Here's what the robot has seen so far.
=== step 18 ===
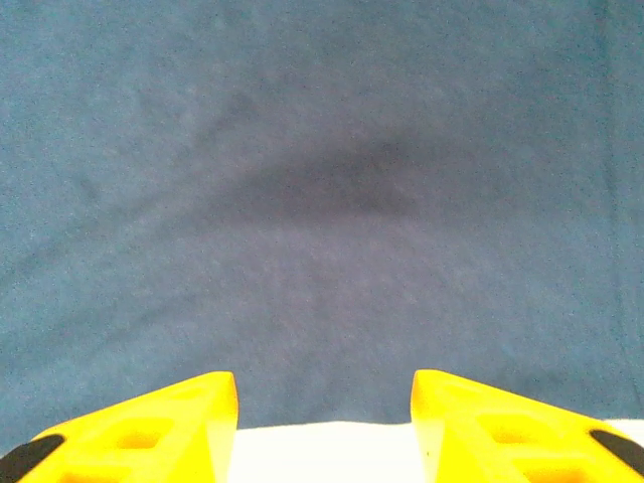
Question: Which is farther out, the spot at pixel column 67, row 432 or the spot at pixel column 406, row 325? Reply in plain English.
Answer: Between the spot at pixel column 67, row 432 and the spot at pixel column 406, row 325, the more distant from the lens is the spot at pixel column 406, row 325.

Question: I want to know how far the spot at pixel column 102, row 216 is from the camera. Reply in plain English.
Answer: The spot at pixel column 102, row 216 sits 14.7 cm from the camera.

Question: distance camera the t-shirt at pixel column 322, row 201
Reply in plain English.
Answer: The range from the camera to the t-shirt at pixel column 322, row 201 is 14.3 cm.

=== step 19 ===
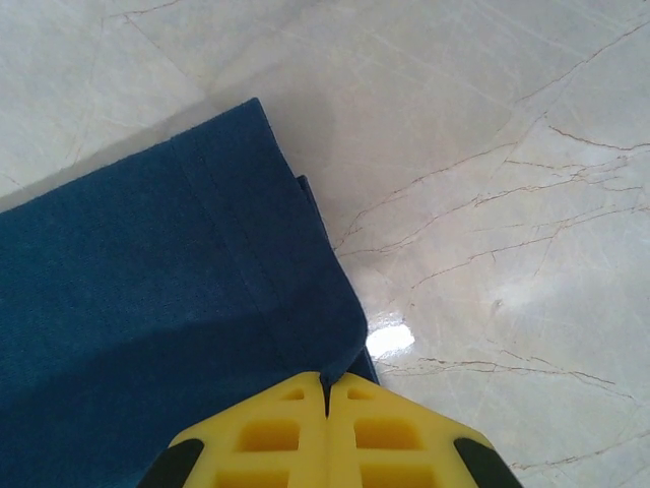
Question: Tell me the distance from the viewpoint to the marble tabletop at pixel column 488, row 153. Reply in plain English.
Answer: The camera sees the marble tabletop at pixel column 488, row 153 at a depth of 12.4 cm.

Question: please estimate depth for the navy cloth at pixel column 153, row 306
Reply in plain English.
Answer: The navy cloth at pixel column 153, row 306 has a depth from the camera of 12.0 cm.

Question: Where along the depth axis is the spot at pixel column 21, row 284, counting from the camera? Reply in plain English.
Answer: Judging by eye, the spot at pixel column 21, row 284 is 11.6 cm from the camera.

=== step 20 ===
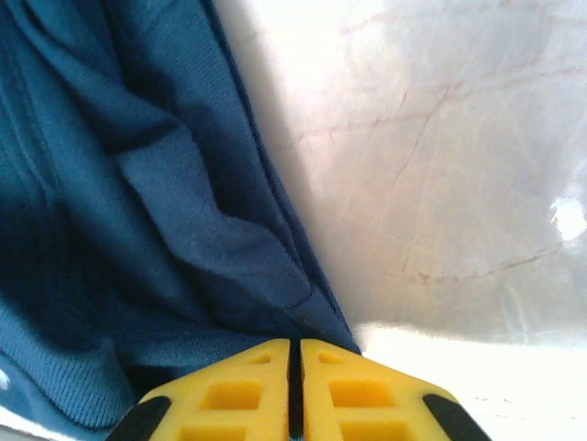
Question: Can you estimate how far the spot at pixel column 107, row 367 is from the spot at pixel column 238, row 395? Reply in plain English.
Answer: The spot at pixel column 107, row 367 lies at a distance from the spot at pixel column 238, row 395 of about 5.1 cm.

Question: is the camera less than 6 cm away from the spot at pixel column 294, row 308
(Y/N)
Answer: N

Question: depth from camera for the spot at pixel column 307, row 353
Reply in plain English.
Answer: The image puts the spot at pixel column 307, row 353 at a depth of 8.0 cm.

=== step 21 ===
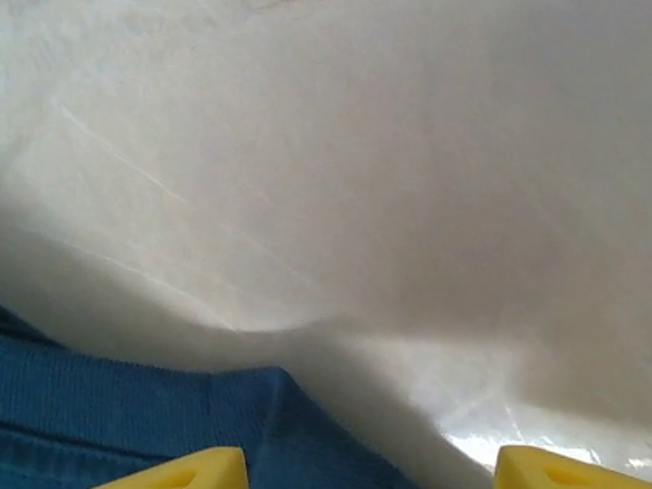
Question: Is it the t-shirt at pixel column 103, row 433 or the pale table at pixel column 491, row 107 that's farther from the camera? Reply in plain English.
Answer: Depth comparison of the t-shirt at pixel column 103, row 433 and the pale table at pixel column 491, row 107: the farther is the t-shirt.

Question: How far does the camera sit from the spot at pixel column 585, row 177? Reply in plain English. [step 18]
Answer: The range from the camera to the spot at pixel column 585, row 177 is 13.8 cm.

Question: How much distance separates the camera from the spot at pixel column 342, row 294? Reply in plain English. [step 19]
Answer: The z-distance from the camera to the spot at pixel column 342, row 294 is 12.2 cm.

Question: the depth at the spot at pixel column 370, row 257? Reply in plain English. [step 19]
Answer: The spot at pixel column 370, row 257 appears at a camera distance of 13.0 cm.

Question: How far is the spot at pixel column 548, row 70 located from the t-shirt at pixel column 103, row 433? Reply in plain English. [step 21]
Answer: The spot at pixel column 548, row 70 and the t-shirt at pixel column 103, row 433 sit about 10.1 cm from each other.

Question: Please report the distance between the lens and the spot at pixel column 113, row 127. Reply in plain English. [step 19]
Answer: The depth of the spot at pixel column 113, row 127 is 11.3 cm.

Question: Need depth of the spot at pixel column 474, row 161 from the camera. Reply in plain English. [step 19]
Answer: Along the camera's viewing axis, the spot at pixel column 474, row 161 is 12.5 cm out.

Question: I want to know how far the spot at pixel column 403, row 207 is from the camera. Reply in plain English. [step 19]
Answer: Seen from the camera, the spot at pixel column 403, row 207 lies at a depth of 12.7 cm.

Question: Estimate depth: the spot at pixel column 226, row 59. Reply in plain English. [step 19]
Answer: The camera is separated from the spot at pixel column 226, row 59 by 11.1 cm.

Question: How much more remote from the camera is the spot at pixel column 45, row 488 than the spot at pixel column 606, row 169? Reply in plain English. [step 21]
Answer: How much farther the spot at pixel column 45, row 488 is than the spot at pixel column 606, row 169 from the camera: 2.9 cm.

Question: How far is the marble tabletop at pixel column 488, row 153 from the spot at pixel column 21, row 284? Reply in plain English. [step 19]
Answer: The vector from the marble tabletop at pixel column 488, row 153 to the spot at pixel column 21, row 284 has a length of 14.6 cm.

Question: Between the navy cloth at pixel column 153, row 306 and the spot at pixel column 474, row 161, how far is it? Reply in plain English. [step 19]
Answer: The distance separating the spot at pixel column 474, row 161 and the navy cloth at pixel column 153, row 306 is roughly 10.9 cm.

